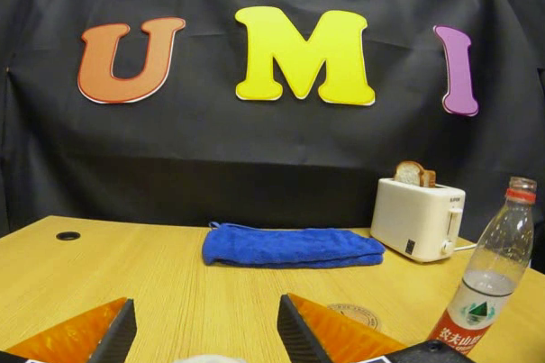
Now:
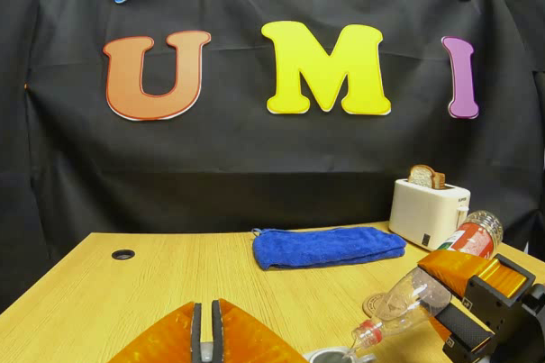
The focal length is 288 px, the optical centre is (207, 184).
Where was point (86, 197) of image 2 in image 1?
[51, 179]
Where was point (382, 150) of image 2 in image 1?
[363, 144]
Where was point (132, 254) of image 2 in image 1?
[77, 236]
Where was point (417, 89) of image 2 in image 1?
[406, 80]
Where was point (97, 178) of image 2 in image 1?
[62, 161]
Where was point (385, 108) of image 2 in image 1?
[368, 98]
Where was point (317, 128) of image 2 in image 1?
[290, 117]
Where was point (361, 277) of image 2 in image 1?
[322, 284]
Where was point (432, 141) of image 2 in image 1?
[424, 139]
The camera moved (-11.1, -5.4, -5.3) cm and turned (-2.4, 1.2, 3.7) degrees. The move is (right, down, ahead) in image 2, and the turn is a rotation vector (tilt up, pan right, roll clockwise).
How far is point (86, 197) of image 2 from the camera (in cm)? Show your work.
Match in image 1: (51, 179)
Lens distortion: too large to triangulate
Depth ≈ 76.5 cm
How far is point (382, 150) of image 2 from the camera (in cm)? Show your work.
Match in image 1: (363, 144)
Lens distortion: too large to triangulate
Depth ≈ 65.0 cm
